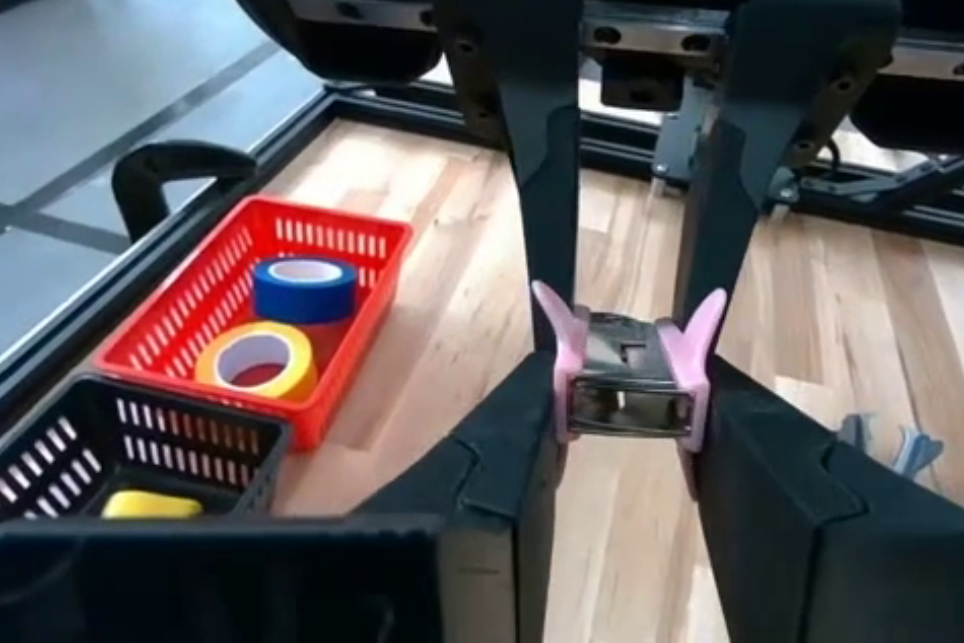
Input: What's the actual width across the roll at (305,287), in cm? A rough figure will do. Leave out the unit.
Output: 6
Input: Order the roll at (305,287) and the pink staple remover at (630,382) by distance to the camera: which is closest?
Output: pink staple remover
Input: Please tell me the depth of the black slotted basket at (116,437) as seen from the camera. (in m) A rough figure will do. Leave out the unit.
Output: 0.33
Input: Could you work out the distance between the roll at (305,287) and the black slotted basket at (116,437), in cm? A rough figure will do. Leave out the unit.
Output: 12
